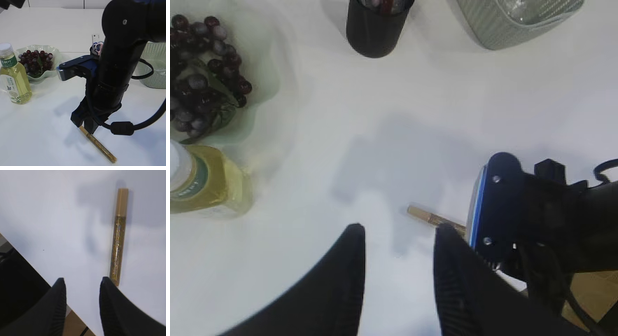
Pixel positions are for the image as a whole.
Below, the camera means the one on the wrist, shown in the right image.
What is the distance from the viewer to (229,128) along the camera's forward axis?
418 millimetres

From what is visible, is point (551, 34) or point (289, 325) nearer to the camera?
point (289, 325)

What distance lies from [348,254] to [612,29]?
72.0 cm

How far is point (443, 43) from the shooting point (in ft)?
1.811

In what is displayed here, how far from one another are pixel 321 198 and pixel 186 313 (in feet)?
0.655

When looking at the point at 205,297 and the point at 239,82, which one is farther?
the point at 239,82

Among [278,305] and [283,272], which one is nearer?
[278,305]

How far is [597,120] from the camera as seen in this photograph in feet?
1.895

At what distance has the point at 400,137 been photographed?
0.503 m

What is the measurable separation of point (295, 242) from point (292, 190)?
0.219 feet

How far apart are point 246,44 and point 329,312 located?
46.5cm

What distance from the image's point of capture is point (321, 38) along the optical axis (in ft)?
1.686

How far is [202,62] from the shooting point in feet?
1.346

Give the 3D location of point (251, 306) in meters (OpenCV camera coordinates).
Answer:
(-0.172, 0.181, 0.419)

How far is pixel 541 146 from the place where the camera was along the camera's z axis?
545mm

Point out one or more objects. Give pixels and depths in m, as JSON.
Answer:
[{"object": "black pen holder", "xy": [375, 28], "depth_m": 0.450}]

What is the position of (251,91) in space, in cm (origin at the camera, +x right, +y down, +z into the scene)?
(-18.9, -8.6, 45.5)

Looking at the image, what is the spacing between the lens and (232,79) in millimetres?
444
